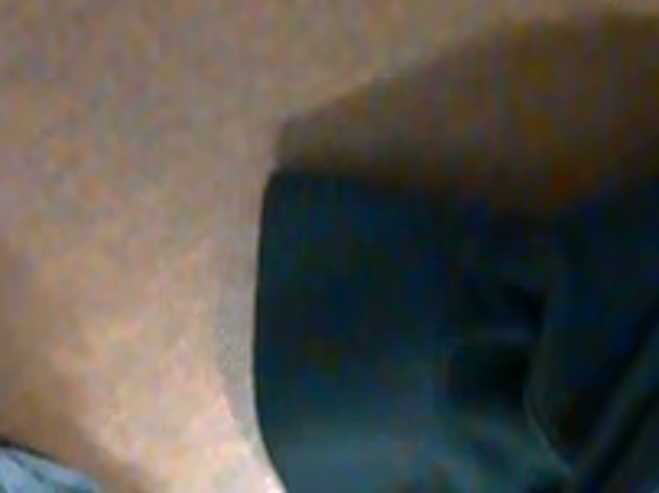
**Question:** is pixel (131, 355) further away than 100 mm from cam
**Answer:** Yep

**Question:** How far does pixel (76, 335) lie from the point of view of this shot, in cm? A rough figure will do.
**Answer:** About 31 cm

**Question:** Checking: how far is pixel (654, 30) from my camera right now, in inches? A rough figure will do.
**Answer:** About 10 in

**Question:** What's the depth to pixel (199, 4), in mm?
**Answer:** About 276 mm

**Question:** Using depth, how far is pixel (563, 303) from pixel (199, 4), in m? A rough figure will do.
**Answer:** About 0.12 m

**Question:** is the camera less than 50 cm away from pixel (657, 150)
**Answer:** Yep

